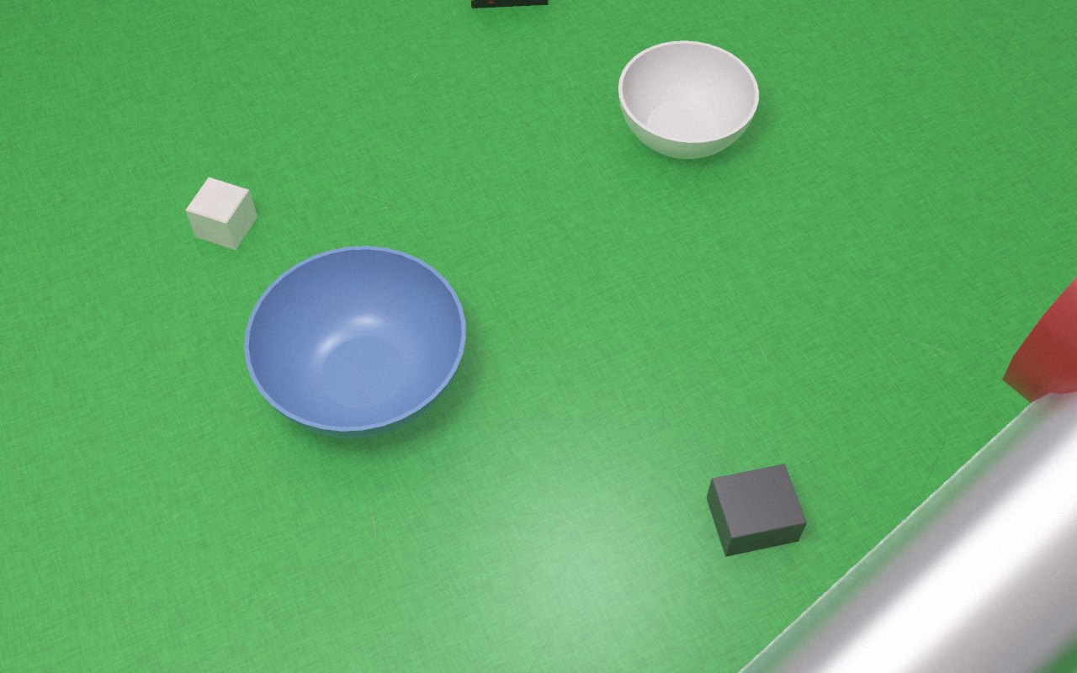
- line length the spot at pixel x=395, y=323 to the cube seen at x=221, y=213: 158 millimetres
- the block seen at x=756, y=510 distance from lens: 775 millimetres
- 3D dist the block seen at x=756, y=510 to the bowl seen at x=355, y=341: 311 millimetres
- camera depth of the spot at pixel x=88, y=204: 950 millimetres
- camera depth of the cube seen at x=221, y=213: 900 millimetres
- the spot at pixel x=575, y=564 distance to camera: 786 millimetres
